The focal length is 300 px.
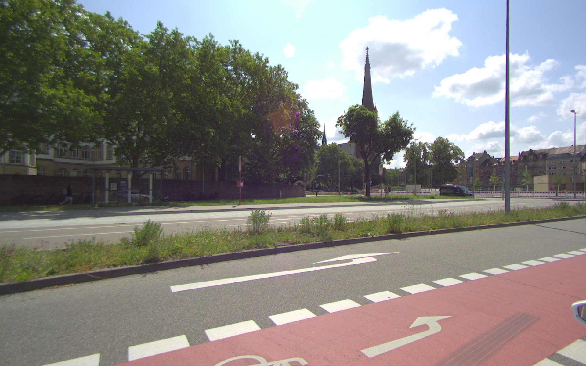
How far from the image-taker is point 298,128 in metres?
49.5

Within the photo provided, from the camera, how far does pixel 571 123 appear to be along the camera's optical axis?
146ft

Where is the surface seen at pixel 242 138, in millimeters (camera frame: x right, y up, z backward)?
(-5670, 4871, -32533)

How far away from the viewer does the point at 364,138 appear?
35.5 metres

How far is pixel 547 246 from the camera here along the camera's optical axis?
24.5 feet

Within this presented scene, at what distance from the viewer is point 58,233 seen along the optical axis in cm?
910

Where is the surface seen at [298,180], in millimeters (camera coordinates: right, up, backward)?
(632, 978, -65068)

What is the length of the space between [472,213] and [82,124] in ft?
82.3

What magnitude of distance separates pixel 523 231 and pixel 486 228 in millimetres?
1044

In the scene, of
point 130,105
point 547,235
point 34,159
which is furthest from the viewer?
point 34,159

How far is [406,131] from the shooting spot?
34886 mm

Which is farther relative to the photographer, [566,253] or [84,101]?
[84,101]

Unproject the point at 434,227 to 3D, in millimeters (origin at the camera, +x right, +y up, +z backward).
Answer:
(4441, -1306, -9579)

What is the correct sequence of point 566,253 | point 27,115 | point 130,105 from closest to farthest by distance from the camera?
point 566,253, point 27,115, point 130,105

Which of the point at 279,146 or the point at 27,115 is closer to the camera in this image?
the point at 27,115

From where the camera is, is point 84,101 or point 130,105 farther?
point 130,105

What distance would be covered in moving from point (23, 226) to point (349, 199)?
21969mm

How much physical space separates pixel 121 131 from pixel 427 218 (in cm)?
2877

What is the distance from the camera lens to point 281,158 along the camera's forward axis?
44.0 m

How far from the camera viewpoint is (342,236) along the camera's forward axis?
7.60m

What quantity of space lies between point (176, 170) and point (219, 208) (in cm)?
3776

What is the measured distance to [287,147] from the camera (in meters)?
49.8

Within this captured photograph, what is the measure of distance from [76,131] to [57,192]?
235 inches
